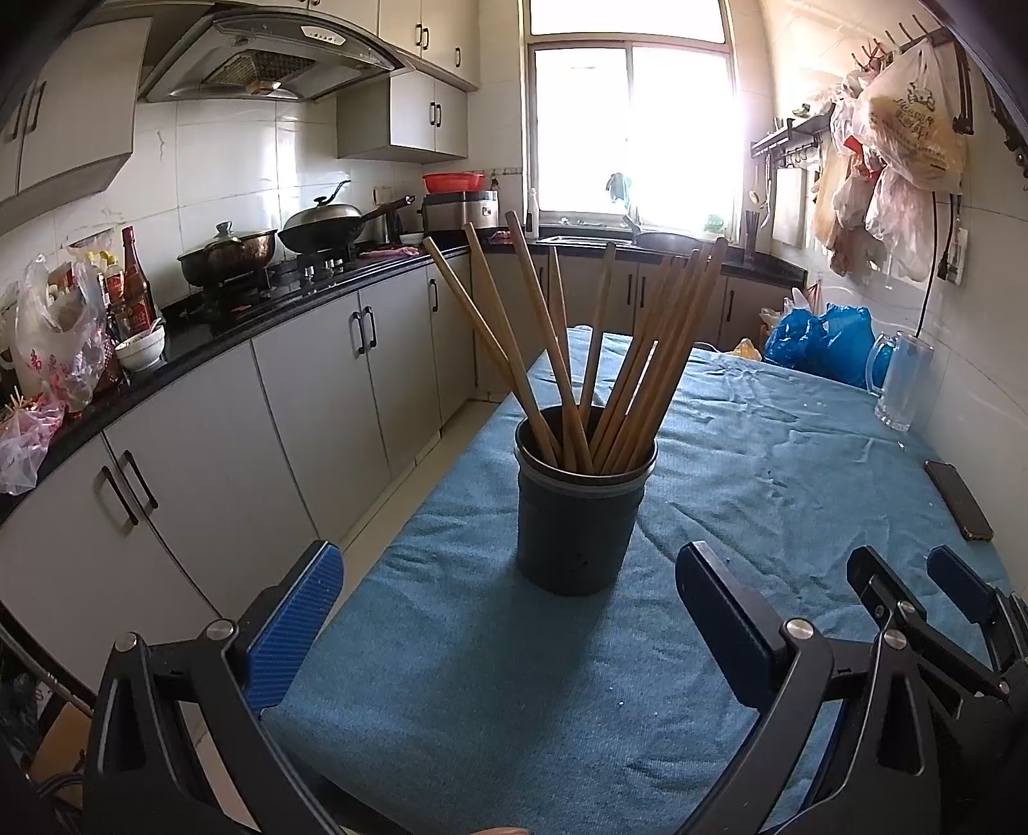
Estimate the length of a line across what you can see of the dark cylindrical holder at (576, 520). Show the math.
Actual size ≈ 6.8 cm
Edge pixels: (518, 503), (634, 523)
Size in pixels = √((634 − 518)² + (523 − 503)²) = 118 px
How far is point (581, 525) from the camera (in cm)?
20.4
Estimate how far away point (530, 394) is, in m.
0.220
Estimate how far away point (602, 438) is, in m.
0.238
